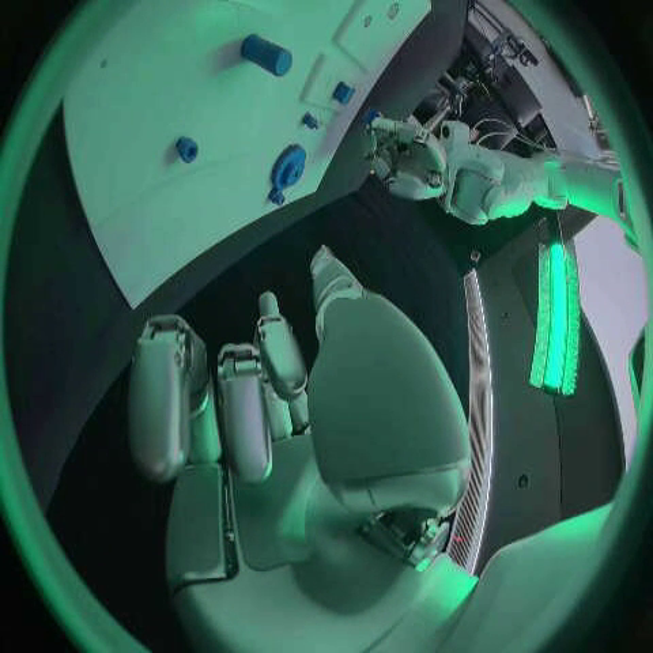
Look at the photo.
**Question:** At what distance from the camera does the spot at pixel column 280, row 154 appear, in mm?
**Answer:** 201 mm.

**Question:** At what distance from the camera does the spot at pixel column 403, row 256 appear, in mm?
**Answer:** 1433 mm.

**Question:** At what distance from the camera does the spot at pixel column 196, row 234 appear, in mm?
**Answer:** 177 mm.

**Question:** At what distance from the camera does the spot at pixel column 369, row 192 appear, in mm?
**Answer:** 1458 mm.

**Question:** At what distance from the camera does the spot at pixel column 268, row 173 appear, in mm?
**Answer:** 212 mm.

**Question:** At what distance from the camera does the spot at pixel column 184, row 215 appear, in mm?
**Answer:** 141 mm.

